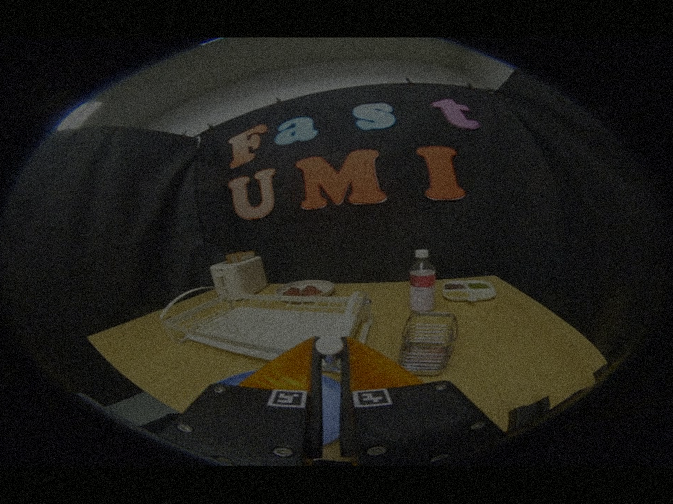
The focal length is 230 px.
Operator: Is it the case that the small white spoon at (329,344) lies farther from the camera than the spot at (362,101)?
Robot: no
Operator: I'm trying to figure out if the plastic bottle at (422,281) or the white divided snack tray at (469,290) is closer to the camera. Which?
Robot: the plastic bottle
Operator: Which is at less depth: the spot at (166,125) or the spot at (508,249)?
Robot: the spot at (508,249)
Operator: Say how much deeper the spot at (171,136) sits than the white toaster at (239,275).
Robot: 170 mm
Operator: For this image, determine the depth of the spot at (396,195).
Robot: 792 mm
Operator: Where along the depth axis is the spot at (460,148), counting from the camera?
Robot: 688 mm
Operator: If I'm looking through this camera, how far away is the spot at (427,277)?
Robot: 488 mm
